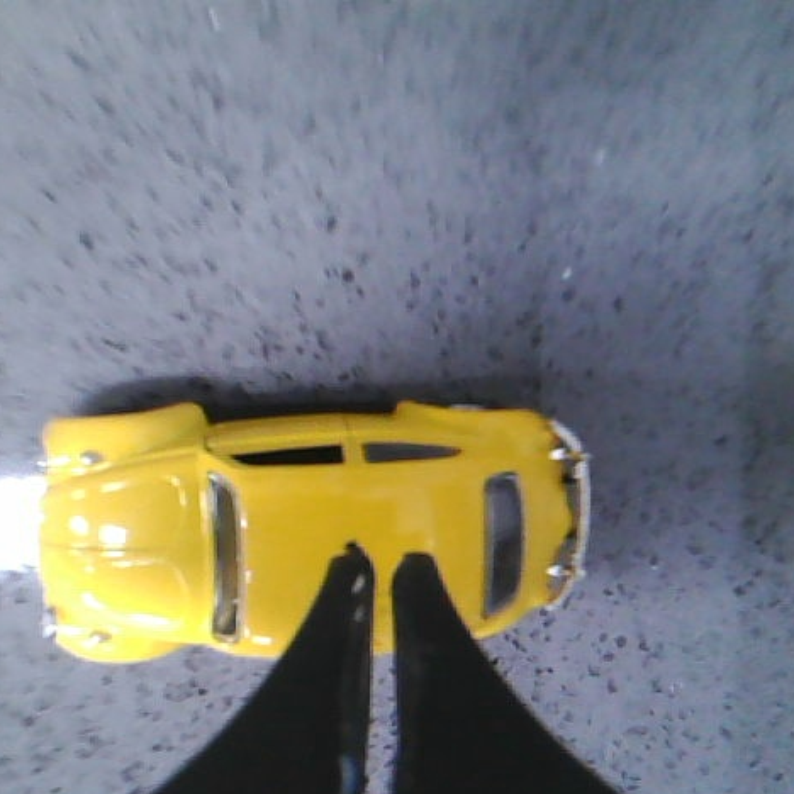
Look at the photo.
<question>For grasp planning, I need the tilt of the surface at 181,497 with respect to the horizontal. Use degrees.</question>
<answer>about 16°</answer>
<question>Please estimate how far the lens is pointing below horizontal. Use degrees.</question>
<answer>about 79°</answer>
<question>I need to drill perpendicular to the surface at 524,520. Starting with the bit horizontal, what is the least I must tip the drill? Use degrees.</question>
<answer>about 74°</answer>
